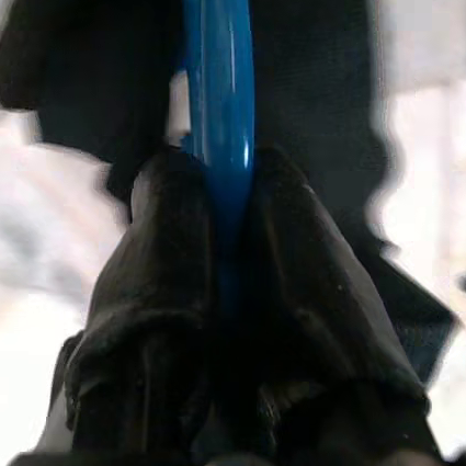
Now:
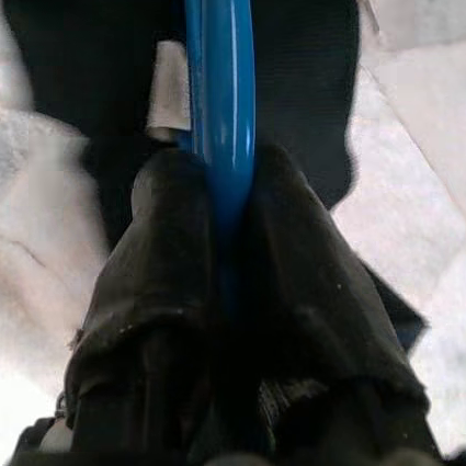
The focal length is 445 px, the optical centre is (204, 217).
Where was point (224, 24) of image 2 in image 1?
moved
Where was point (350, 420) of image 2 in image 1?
on the gripper
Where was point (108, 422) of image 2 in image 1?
on the gripper
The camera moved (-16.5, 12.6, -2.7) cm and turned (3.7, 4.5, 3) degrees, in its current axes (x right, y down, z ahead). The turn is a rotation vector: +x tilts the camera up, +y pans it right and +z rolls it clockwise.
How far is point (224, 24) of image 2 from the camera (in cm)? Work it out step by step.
In image 1: it moved, so can't triangulate
Depth ≈ 7.4 cm
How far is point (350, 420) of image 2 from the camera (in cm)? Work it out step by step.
In image 1: it moves with the camera, so can't triangulate
Depth ≈ 6.7 cm
